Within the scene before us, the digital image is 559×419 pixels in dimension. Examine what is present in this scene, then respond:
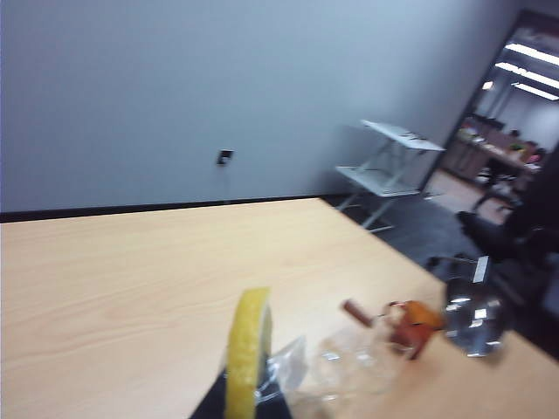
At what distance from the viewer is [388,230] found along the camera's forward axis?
124.79 inches

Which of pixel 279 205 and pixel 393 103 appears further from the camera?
pixel 393 103

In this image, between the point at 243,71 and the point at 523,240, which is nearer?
the point at 243,71

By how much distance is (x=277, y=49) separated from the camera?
2098 millimetres

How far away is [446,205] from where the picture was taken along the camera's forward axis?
4.711 metres

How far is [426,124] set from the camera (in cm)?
386.1

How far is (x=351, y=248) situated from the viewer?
0.819m

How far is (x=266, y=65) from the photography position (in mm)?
2109

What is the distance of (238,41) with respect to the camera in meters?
1.912

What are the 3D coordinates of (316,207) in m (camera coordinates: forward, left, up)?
(0.960, -0.072, 0.008)

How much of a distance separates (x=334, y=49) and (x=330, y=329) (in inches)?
86.09

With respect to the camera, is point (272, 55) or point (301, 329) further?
point (272, 55)

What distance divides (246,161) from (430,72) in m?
1.942

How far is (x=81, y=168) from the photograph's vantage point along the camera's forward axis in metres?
1.718

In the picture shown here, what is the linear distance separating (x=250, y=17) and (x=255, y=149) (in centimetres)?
75.2

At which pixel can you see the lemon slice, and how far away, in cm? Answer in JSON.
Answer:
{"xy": [246, 353], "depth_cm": 9.0}

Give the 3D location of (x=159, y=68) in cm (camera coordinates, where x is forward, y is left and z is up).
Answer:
(170.5, 54.6, 60.9)

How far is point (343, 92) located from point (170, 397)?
2560 millimetres
